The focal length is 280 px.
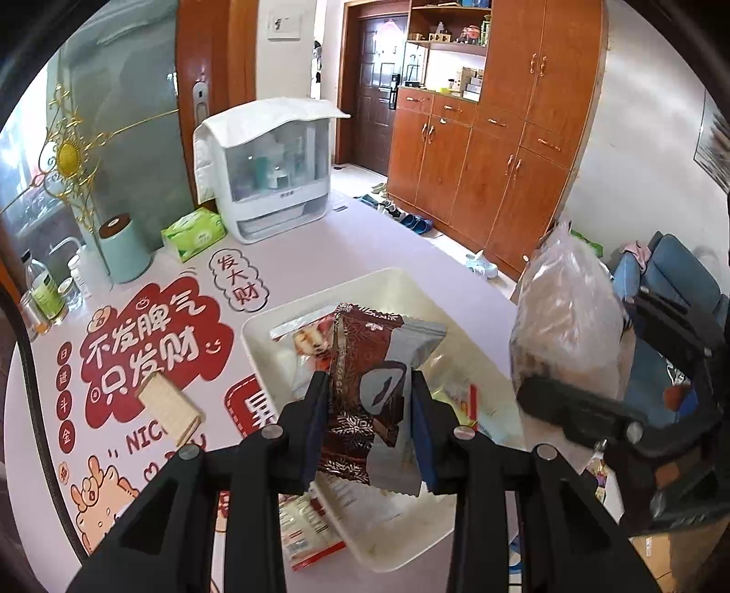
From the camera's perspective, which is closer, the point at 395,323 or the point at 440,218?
the point at 395,323

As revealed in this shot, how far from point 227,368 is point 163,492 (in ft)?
1.104

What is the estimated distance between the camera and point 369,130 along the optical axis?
2541 mm

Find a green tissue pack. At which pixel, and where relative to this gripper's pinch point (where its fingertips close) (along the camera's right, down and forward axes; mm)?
[194,233], offset (-349, -192, 360)

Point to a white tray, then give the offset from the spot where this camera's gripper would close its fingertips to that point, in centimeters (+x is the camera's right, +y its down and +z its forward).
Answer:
(397, 283), offset (5.0, -7.2, 27.0)

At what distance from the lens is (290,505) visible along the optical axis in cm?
23.0

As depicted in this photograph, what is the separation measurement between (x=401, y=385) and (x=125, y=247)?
601 mm

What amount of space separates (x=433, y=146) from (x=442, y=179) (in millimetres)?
250

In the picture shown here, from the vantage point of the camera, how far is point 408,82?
1510 millimetres

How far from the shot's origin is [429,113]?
1.518 metres

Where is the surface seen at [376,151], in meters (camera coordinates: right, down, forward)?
(0.137, -1.663, 2.622)

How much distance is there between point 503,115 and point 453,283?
1.392 metres

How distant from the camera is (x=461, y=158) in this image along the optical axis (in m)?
1.529

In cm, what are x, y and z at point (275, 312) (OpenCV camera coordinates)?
(-10.5, 0.4, 32.3)

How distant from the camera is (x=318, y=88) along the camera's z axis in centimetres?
231.2

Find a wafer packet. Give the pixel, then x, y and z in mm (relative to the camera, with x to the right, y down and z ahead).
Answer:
(171, 406), at (-249, 127, 286)

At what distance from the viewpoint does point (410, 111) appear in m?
1.608

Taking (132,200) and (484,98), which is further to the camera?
(484,98)

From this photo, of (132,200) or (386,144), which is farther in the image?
(386,144)

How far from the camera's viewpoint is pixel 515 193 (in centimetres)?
137.6

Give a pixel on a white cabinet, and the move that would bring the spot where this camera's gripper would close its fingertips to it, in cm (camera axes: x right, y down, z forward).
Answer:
[269,174], offset (-18.2, -29.9, 35.2)

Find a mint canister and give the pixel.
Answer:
[123,251]
